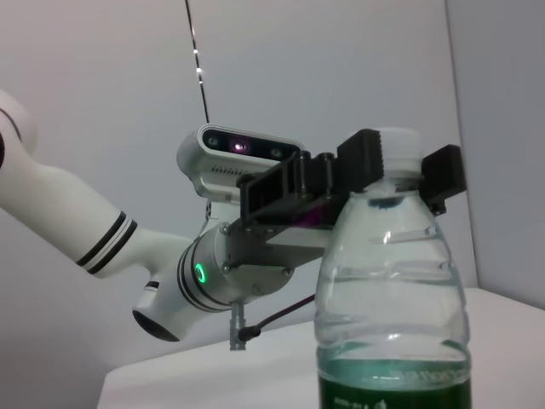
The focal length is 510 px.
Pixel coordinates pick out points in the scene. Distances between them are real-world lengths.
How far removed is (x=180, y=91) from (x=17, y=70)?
0.214 m

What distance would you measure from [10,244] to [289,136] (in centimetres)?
42.2

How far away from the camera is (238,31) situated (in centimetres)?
75.3

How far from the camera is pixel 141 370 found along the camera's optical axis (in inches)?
28.71

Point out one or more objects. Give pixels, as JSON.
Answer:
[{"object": "bottle", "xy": [392, 306]}]

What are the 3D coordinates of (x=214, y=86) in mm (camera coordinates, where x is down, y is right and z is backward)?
(-175, -94, -758)

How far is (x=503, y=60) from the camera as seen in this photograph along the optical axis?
696mm

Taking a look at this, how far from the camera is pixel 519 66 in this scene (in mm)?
670

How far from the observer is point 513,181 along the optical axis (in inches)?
28.62

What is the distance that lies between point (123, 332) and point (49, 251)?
0.519 feet

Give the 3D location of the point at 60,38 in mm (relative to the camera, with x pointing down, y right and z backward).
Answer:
(-226, -296, -706)

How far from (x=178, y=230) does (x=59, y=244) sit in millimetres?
321

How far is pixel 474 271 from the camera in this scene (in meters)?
0.868

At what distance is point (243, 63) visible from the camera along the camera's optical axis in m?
0.762

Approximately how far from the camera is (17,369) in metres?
0.734
